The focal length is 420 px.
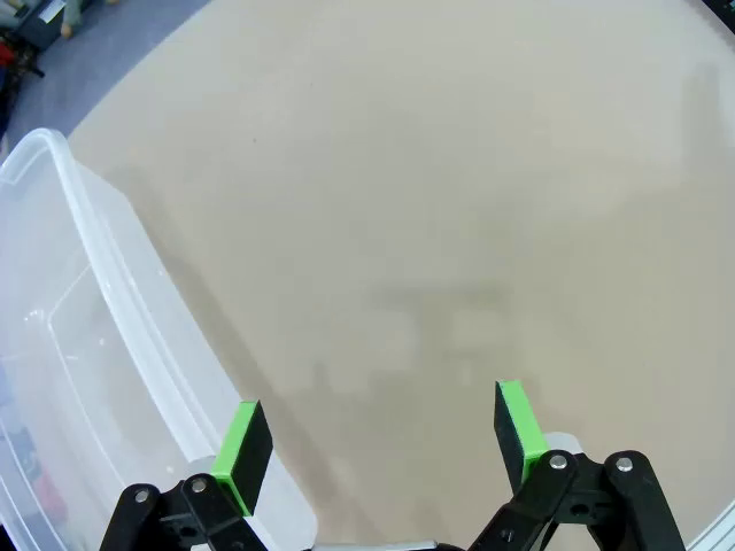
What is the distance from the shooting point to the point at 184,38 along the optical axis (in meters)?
0.308

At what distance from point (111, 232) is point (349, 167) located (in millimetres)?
155

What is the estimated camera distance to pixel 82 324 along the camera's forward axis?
29.0cm

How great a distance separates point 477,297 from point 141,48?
168.3 cm

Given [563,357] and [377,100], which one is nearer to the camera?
[563,357]

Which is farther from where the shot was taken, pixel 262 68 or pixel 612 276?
pixel 262 68

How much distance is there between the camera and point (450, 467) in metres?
0.235

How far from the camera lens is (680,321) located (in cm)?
22.1

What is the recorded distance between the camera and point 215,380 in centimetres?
24.0

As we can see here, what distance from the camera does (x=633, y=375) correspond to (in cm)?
22.3

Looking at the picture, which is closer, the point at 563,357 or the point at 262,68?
the point at 563,357

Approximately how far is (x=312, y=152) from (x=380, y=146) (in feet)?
0.152

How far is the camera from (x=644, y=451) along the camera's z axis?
0.215 meters

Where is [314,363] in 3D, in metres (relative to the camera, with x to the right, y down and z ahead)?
(-0.033, 0.051, 0.256)

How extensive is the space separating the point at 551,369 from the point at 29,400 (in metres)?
0.449

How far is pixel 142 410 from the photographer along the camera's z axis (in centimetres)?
27.2

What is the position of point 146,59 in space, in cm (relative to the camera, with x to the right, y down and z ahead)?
(-20.7, -20.9, 31.3)

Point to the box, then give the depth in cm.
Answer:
(105, 277), 17.7 cm
